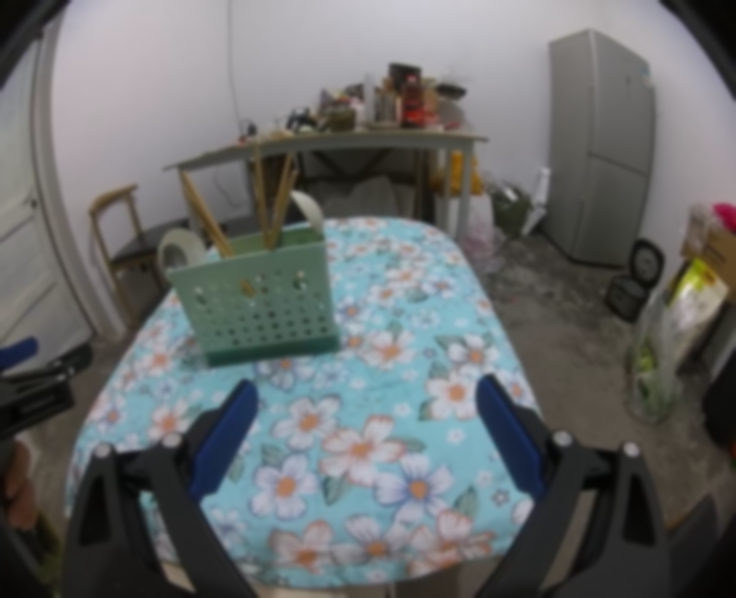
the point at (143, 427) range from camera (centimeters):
24
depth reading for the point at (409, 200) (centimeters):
141
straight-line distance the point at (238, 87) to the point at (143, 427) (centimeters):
256
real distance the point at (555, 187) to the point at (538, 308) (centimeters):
112
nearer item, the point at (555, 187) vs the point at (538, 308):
point at (538, 308)
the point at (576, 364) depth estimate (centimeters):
89
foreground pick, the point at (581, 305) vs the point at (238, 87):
point at (581, 305)
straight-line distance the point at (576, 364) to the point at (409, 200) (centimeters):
113
